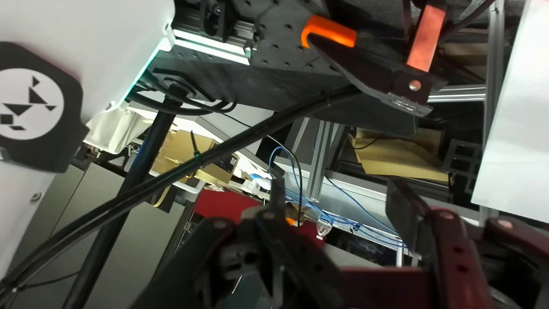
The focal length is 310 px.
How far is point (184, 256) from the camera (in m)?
0.099
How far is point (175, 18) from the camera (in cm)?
25.6
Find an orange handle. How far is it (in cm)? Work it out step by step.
Pixel: (330, 31)
Edge pixels: (301, 31), (355, 30)
Apparent size = sqrt((355 - 301)^2 + (31 - 30)^2) = 54 px
Physical size: about 3.7 cm
Depth = focal length * physical size / apparent size = 310 * 3.7 / 54 = 21.2 cm
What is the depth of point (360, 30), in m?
0.228
